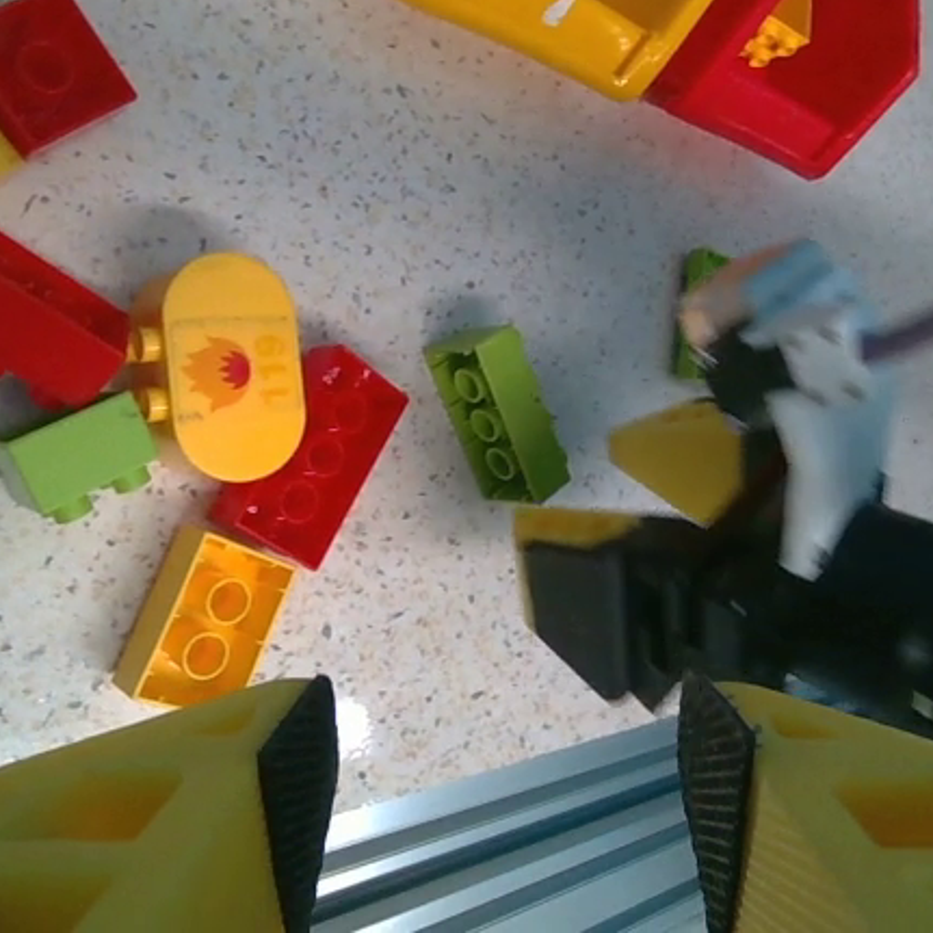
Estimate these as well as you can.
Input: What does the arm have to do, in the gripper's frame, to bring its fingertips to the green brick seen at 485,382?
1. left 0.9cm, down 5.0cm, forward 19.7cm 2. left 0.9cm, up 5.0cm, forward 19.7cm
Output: 1
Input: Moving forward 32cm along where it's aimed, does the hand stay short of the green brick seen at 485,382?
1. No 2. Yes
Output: 1
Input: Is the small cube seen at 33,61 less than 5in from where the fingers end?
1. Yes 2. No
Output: 2
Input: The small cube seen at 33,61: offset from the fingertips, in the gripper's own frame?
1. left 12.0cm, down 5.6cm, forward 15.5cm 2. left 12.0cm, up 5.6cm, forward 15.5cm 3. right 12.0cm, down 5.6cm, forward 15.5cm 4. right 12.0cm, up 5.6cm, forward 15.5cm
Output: 2
